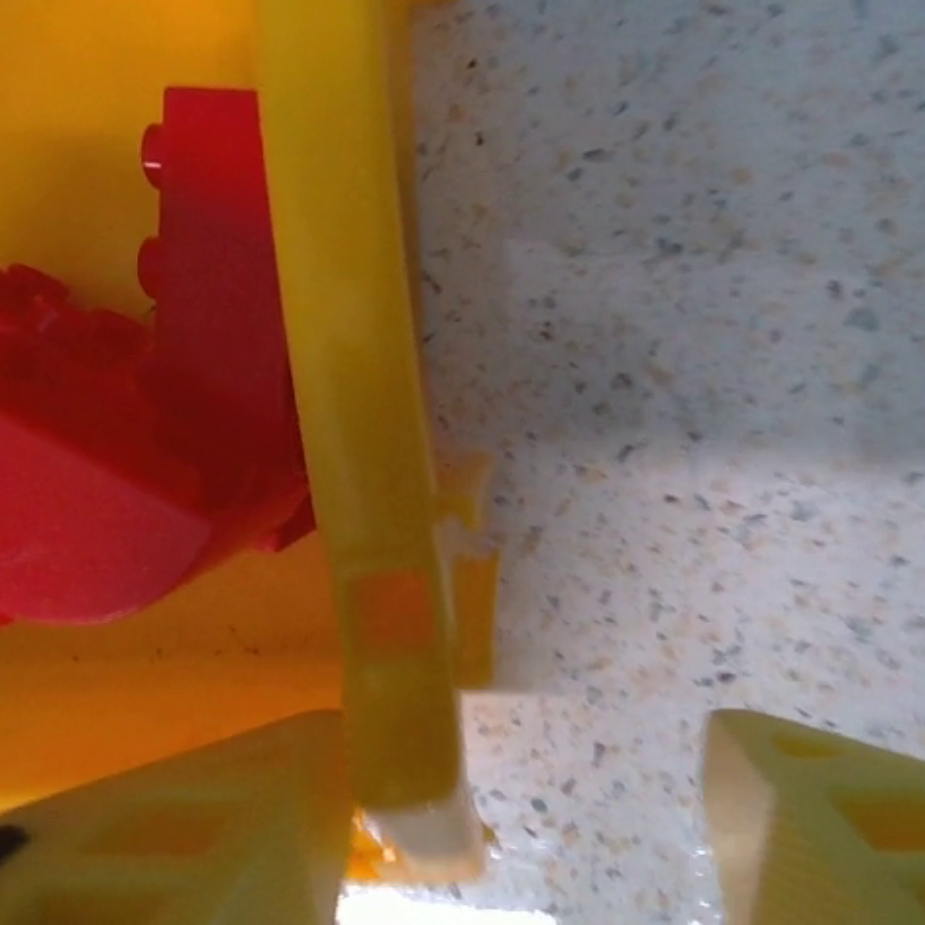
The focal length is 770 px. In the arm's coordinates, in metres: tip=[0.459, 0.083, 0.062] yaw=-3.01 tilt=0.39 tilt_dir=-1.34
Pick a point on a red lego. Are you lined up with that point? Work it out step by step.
Red lego: pixel (85, 458)
Where the gripper would land: (538, 628)
Error right in the image ≈ -0.044 m
Error up in the image ≈ 0.036 m
Image right, in the arm's axes = (cos(yaw), sin(yaw)) = (cos(-3.01), sin(-3.01)) = (-0.991, -0.131)
Image up, in the arm's axes = (-sin(yaw), cos(yaw)) = (0.131, -0.991)
Move = error right × image right + error up × image up = -0.044 × (-0.991, -0.131) + 0.036 × (0.131, -0.991) = (0.048, -0.030) m
Goal = tip + move = (0.459, 0.083) + (0.048, -0.030) = (0.507, 0.053) m
Distance to move = √(0.048² + (-0.030)²) = 0.057 m
Lined up (within 0.02 m)? 0.057 ≥ 0.02, so no
